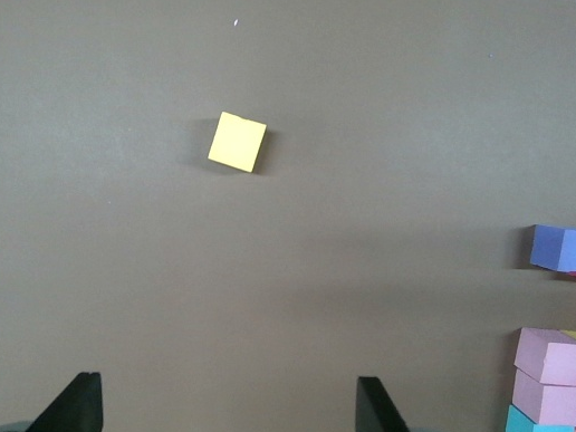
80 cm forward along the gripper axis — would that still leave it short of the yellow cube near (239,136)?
No.
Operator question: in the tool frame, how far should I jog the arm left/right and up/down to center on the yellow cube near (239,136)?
Left by 1.3 cm; up by 15.4 cm.
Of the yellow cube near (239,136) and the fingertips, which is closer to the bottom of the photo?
The fingertips.
